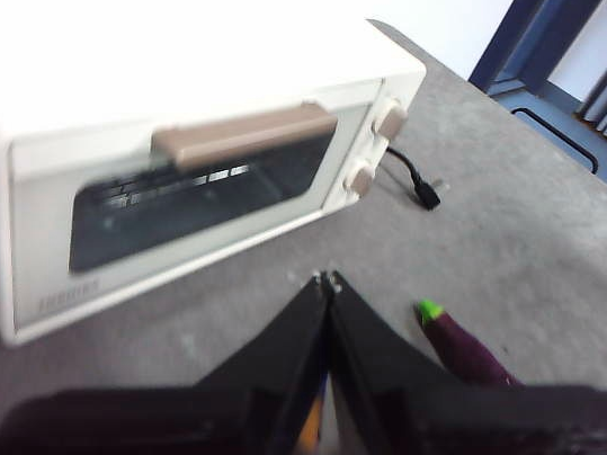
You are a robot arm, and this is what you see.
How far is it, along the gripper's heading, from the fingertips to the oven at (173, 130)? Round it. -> about 20 cm
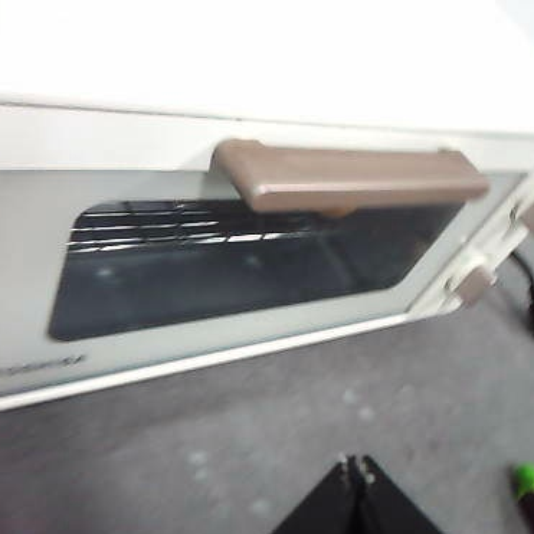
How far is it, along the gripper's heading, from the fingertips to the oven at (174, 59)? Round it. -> about 14 cm
